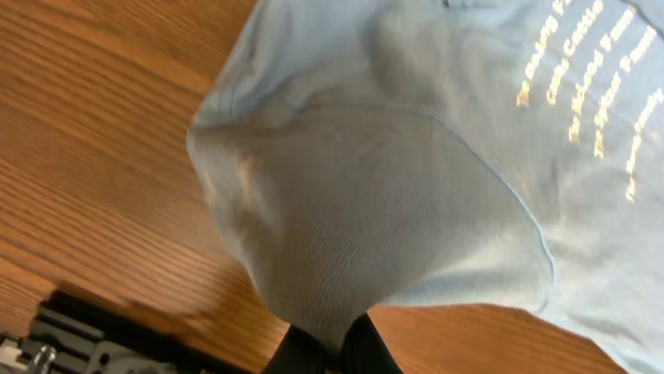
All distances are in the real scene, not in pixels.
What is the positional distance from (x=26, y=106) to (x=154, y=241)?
0.122 metres

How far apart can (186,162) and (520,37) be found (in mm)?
236

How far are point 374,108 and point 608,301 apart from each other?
0.784 ft

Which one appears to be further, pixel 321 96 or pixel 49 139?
pixel 49 139

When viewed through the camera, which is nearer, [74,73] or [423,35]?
[423,35]

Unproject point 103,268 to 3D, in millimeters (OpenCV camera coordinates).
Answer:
(-176, 63, 278)

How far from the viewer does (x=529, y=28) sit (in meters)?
0.220

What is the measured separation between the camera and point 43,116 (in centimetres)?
24.3

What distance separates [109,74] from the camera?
23.5cm

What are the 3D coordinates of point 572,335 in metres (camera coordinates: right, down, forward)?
(0.202, 0.125, 0.296)

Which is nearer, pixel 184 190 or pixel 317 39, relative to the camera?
pixel 317 39

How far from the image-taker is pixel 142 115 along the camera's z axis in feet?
0.800

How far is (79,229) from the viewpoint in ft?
0.880

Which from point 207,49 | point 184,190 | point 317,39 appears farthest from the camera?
point 184,190

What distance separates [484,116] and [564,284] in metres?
0.149

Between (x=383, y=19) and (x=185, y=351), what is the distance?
29.6 cm

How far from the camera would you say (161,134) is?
24.8 cm

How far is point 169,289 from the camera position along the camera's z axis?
284 mm

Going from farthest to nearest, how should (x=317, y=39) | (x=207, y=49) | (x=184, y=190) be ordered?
1. (x=184, y=190)
2. (x=207, y=49)
3. (x=317, y=39)

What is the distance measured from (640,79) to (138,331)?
41.2cm

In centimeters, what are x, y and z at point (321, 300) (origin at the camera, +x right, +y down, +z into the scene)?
(-0.2, 2.7, 8.6)

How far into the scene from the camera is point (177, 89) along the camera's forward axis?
23.8cm

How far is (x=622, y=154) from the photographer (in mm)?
238
